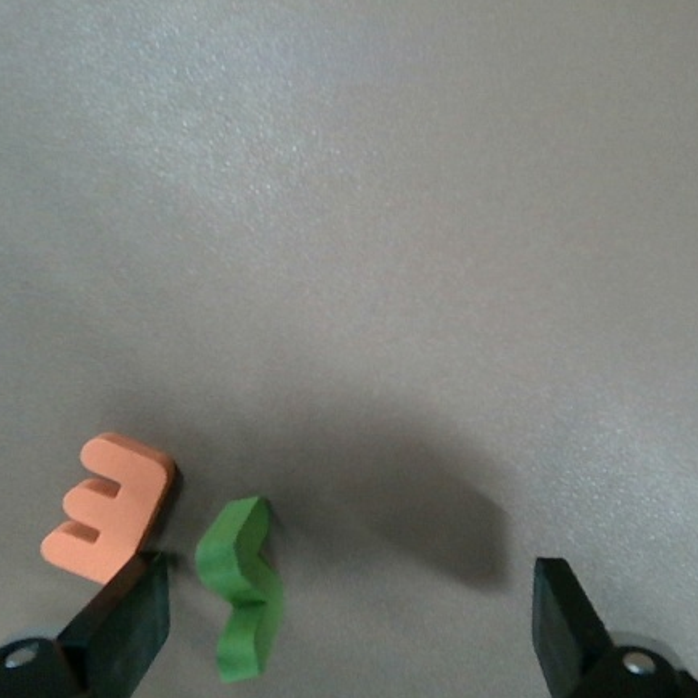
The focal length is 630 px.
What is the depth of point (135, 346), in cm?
14.7
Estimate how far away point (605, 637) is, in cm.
11.5
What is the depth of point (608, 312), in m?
0.16
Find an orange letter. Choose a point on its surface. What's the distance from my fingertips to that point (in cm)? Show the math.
Where the fingertips would meet: at (351, 586), depth ≈ 16.4 cm
Orange letter: at (110, 507), depth ≈ 14.6 cm
Ahead = object depth - fingertip depth = 14.6 - 16.4 = -1.8 cm
Right of the fingertips ≈ -5.6 cm
Down from the fingertips ≈ -2.5 cm
Total distance = sqrt(ahead^2 + right^2 + down^2) = sqrt((-1.8)^2 + (-5.6)^2 + (-2.5)^2) = 6.4 cm
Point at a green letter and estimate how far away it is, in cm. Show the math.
Pixel: (242, 586)
Edge pixels: (227, 503), (254, 678)
Size in pixels = sqrt((254 - 227)^2 + (678 - 503)^2) = 177 px
Real size ≈ 3.7 cm
Depth = focal length * real size / size in pixels = 630 * 3.7 / 177 = 13.2 cm
